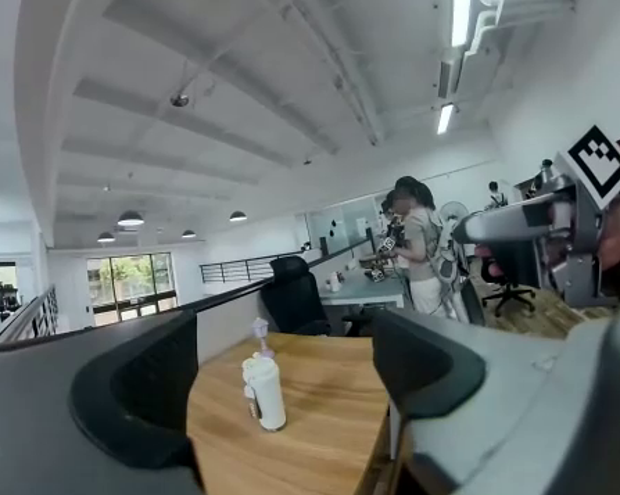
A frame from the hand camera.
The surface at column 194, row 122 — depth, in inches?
121.6 inches
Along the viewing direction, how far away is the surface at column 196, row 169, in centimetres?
465.5 centimetres
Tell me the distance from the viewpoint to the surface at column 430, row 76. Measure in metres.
2.669 metres
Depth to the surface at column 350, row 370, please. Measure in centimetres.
72.1 centimetres
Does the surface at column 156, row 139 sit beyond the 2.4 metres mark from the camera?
yes
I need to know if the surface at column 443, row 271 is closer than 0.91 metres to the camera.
no
